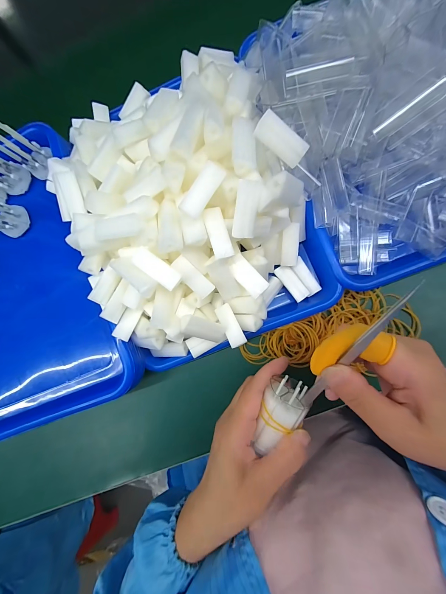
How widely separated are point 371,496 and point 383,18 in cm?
40.8

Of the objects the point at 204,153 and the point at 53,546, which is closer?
the point at 204,153

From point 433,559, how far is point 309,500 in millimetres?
80

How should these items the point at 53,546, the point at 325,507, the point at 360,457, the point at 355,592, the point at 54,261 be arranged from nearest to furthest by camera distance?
1. the point at 355,592
2. the point at 325,507
3. the point at 360,457
4. the point at 54,261
5. the point at 53,546

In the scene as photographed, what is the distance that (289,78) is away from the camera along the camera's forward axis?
9.05 inches

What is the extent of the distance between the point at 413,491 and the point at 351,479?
44 mm

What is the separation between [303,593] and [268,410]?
109mm

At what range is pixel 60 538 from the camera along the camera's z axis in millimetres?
731

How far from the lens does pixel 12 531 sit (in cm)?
61.5

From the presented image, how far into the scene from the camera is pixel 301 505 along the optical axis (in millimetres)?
207

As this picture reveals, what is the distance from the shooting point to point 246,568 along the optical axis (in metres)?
0.173

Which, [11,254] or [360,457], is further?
[11,254]

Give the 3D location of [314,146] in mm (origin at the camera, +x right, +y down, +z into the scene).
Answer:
(88, -146, 240)

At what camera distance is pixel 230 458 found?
19.5cm

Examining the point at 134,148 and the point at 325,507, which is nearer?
the point at 325,507

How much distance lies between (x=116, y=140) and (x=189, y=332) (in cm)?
19.7

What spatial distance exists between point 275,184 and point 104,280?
7.01 inches

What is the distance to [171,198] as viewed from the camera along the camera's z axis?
21.6 centimetres

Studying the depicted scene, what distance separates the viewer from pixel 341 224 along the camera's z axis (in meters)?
0.271

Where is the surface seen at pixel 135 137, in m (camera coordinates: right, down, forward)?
(-0.083, -0.153, 0.237)

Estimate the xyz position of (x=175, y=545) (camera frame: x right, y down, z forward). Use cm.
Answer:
(-4.1, 21.4, 21.3)

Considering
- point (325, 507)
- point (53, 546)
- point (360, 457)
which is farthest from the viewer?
point (53, 546)

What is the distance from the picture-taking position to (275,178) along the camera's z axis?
0.192 m
